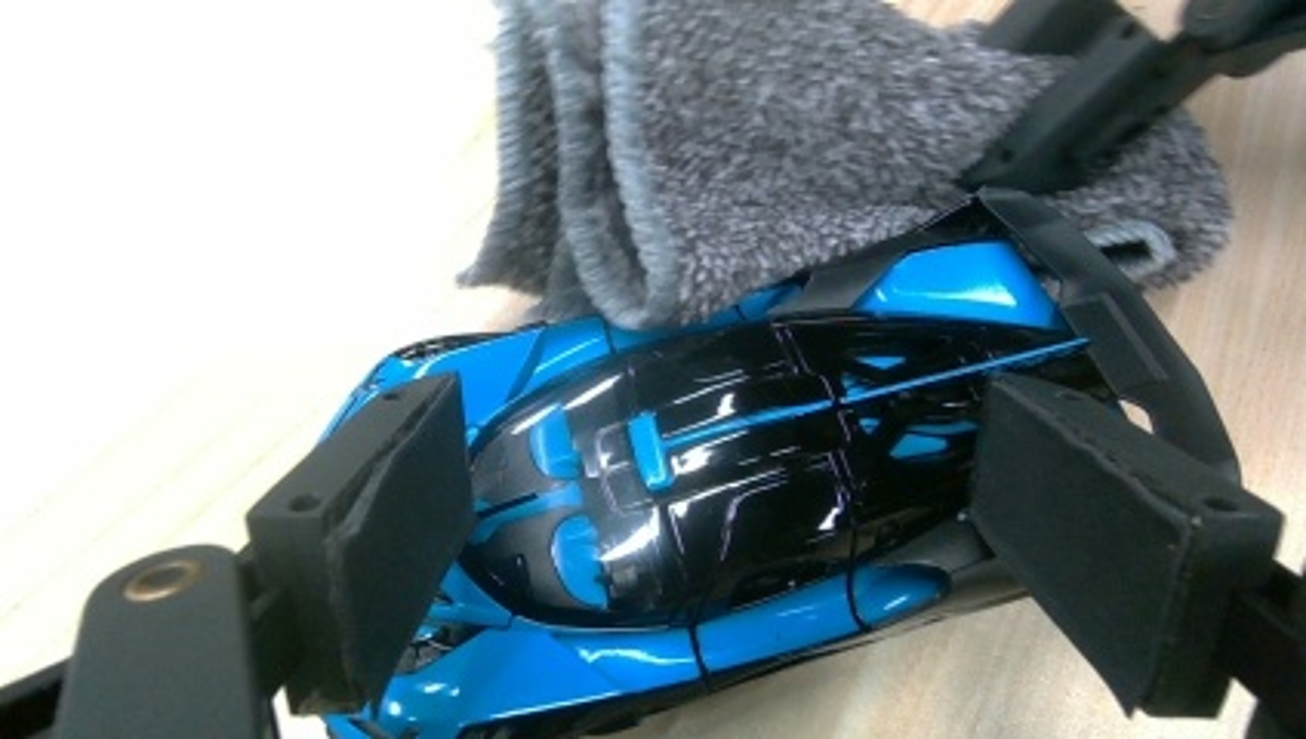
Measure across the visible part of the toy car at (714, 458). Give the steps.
Actual size ≈ 5.5 cm
Opposite edges: (680, 326), (769, 669)
Size in pixels = √((769 - 680)² + (669 - 326)²) = 354 px
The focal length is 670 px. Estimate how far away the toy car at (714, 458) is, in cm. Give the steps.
Depth = focal length × actual size / size in pixels = 670 × 5.5 / 354 = 10.4 cm
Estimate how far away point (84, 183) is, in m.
0.162
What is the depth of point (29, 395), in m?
0.135
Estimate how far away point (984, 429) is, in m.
0.087
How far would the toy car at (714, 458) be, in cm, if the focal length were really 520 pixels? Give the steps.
Depth = focal length × actual size / size in pixels = 520 × 5.5 / 354 = 8.1 cm
